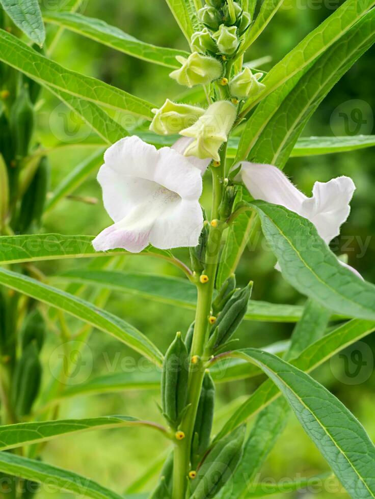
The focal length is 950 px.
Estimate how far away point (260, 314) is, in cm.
31.6
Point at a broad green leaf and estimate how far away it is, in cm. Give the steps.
Location: (114, 38)
Edges: (45, 14), (180, 64)
Size in pixels = sqrt((180 - 45)^2 + (64 - 14)^2) = 144 px
Actual size ≈ 4.4 cm
Depth = focal length * actual size / size in pixels = 950 * 4.4 / 144 = 29.0 cm
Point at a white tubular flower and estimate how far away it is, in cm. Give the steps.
Location: (297, 202)
Edges: (241, 171), (348, 215)
Size in pixels = sqrt((348 - 241)^2 + (215 - 171)^2) = 116 px
Actual size ≈ 3.0 cm
Depth = focal length * actual size / size in pixels = 950 * 3.0 / 116 = 24.6 cm
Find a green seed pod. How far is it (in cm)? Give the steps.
Location: (203, 420)
Edges: (194, 469), (208, 372)
Size in pixels = sqrt((208 - 194)^2 + (469 - 372)^2) = 98 px
Actual size ≈ 2.7 cm
Depth = focal length * actual size / size in pixels = 950 * 2.7 / 98 = 26.2 cm
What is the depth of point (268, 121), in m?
0.256
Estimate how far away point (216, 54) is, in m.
0.240
